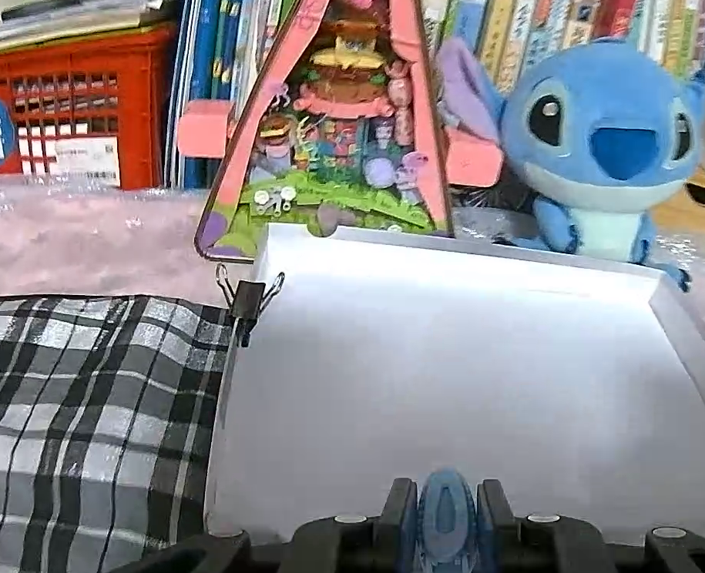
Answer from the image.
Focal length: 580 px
**Let me check the distance from the black binder clip @ <250, 301> to the spot at pixel <673, 397>.**
about 27.2 cm

**Is the black-and-white plaid cloth @ <15, 409> nearer to the point the photo was taken from than the spot at pixel <579, 397>? Yes or no?**
yes

**Is the pink triangular toy house @ <338, 101> located more distant from the camera compared to the black binder clip @ <250, 301>? Yes or no?**
yes

